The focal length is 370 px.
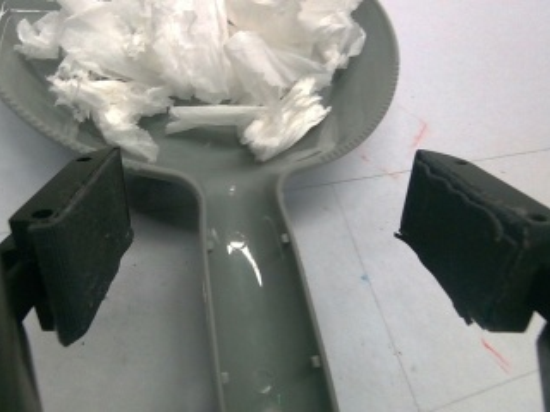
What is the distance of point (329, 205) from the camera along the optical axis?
0.525 ft

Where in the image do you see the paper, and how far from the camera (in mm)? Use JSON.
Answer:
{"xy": [198, 59], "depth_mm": 147}

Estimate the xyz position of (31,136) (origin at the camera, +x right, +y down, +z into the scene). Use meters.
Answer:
(-0.095, -0.027, 0.137)

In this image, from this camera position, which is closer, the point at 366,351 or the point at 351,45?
the point at 366,351

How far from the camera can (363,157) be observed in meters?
0.176

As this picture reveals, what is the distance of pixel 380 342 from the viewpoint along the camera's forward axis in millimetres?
140

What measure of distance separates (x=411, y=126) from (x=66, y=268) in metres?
0.172

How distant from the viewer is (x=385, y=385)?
0.134m

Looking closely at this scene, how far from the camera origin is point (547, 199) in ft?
0.633

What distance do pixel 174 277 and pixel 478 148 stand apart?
163mm

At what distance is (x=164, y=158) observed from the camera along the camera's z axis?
148mm

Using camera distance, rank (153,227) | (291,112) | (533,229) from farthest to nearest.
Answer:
(291,112), (153,227), (533,229)

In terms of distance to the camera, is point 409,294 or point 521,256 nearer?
point 521,256

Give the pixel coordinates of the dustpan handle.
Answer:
(258,284)

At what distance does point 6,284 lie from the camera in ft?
0.188

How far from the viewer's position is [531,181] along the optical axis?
0.196m

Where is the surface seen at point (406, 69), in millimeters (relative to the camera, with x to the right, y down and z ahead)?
(71, -75, 210)

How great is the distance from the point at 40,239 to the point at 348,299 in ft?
0.363
